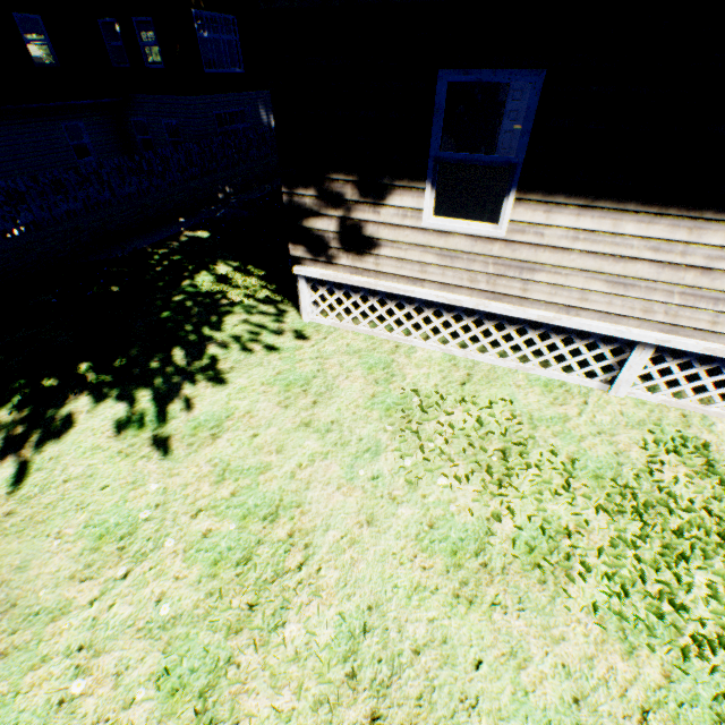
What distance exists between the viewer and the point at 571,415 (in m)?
4.83

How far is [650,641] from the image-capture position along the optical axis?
2924mm

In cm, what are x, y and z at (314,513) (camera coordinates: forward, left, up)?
(375, 50, -156)

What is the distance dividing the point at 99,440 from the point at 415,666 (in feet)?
13.9

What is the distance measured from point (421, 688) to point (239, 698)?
4.41ft

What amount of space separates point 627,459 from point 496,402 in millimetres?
1573

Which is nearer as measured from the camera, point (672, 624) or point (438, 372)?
point (672, 624)

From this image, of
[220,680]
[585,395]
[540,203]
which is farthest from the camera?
[585,395]

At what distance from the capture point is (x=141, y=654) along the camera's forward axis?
285 cm

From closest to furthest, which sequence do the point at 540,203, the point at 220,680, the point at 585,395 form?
the point at 220,680, the point at 540,203, the point at 585,395

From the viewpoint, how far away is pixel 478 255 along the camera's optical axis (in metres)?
4.69

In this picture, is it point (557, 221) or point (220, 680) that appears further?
point (557, 221)

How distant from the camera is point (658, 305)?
424 centimetres

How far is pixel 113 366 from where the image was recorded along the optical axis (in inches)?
217

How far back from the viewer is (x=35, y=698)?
104 inches

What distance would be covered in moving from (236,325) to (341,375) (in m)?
2.35

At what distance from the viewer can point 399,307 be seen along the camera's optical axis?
6.96 m

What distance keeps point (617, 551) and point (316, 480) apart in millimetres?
3012

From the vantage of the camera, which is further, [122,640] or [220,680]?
[122,640]

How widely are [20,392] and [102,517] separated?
9.02 ft

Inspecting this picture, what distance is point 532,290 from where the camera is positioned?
15.4 ft

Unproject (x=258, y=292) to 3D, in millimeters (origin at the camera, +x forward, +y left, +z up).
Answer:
(7379, 2110, 1418)

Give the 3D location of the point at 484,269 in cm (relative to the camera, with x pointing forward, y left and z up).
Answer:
(477, -160, 123)
